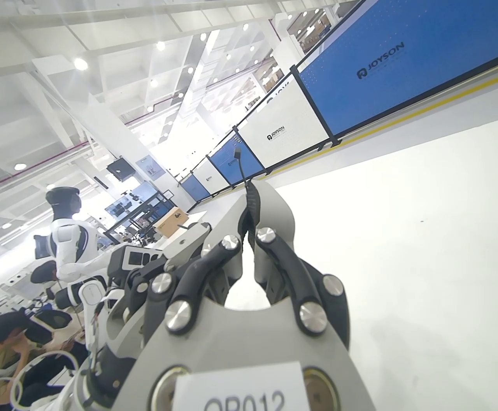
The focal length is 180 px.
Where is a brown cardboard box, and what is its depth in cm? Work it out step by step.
Pixel: (166, 226)
Edge pixels: (160, 232), (182, 211)
Size in pixels = sqrt((182 - 160)^2 + (232 - 211)^2) = 30 px
True size ≈ 26.1 cm
Depth = focal length * true size / size in pixels = 180 * 26.1 / 30 = 156.6 cm
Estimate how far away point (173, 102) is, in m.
6.614
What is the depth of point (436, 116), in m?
1.371
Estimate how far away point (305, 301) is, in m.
0.068
